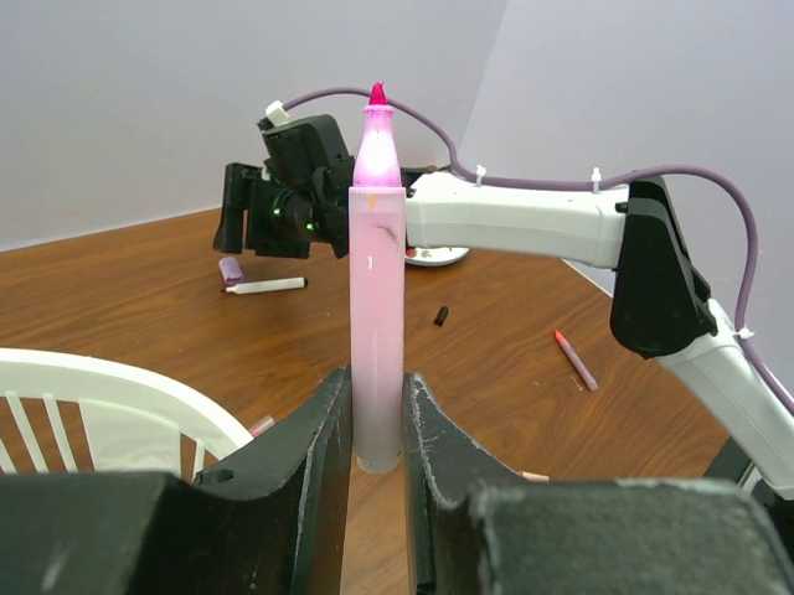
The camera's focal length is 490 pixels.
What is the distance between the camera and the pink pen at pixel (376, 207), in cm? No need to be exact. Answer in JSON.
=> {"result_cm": 12}
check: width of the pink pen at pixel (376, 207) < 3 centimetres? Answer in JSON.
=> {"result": true}
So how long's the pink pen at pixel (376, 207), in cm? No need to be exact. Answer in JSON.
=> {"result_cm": 10}
